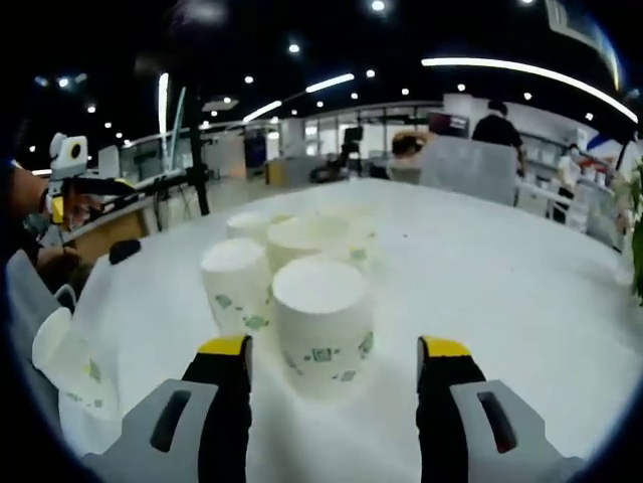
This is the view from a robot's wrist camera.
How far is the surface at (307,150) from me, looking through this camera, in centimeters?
509.0
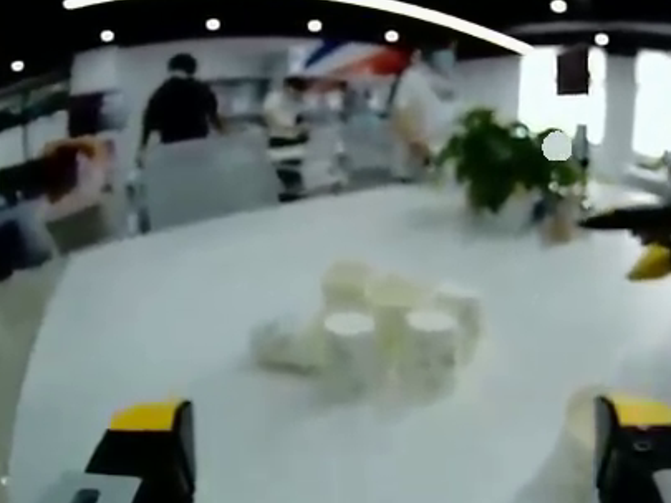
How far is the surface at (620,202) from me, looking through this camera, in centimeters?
112.6
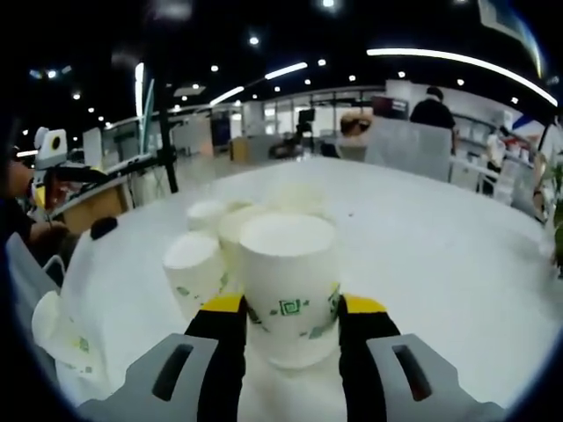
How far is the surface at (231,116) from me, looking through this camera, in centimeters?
472.5
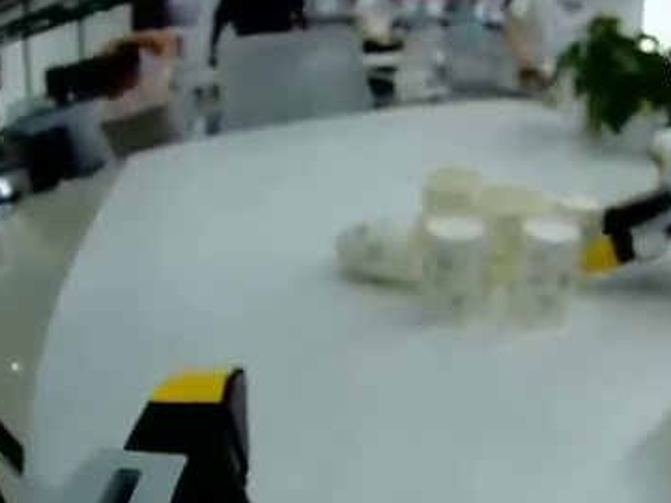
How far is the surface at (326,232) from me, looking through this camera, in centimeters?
50.6
